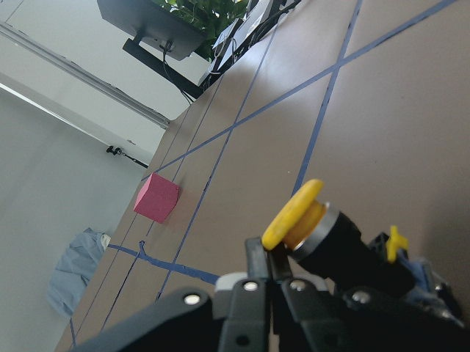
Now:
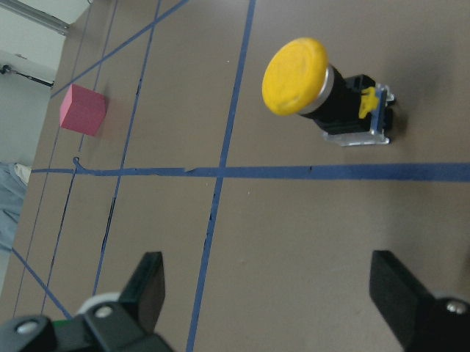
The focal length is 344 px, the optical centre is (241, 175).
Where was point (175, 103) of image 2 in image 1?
[233, 205]
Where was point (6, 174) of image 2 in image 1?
[93, 242]
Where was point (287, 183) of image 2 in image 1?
hidden
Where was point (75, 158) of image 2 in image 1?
[141, 242]
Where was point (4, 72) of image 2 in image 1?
[115, 153]
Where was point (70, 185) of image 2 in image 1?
[130, 268]
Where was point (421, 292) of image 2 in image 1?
on the gripper
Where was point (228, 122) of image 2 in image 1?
hidden
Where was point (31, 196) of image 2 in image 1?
[99, 270]
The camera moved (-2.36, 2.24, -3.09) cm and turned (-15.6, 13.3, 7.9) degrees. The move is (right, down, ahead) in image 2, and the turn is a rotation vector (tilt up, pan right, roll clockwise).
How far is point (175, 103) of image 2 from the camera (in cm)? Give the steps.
In image 1: (233, 205)
Lens distortion: small
Corrected for the turn = (233, 205) rotated by (15.6, -13.3, -7.9) degrees = (148, 116)
Shift in x = 148 - 175 = -27 px
Pixels from centre = 148 - 241 = -93 px
Depth = (focal length · move right - pixels from centre · move ahead) / shift = (344 · (-2.36) - (-93) · (-3.09)) / (-27) = (-811.84 - 287.37) / (-27) = -1099.21 / (-27) = 40.7 cm
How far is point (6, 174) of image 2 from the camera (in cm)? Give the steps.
In image 1: (93, 242)
Lens distortion: small
Corrected for the turn = (93, 242) rotated by (15.6, -13.3, -7.9) degrees = (-3, 178)
Shift in x = -3 - 6 = -9 px, too small to triangulate
Depth by eye ≈ 185.6 cm
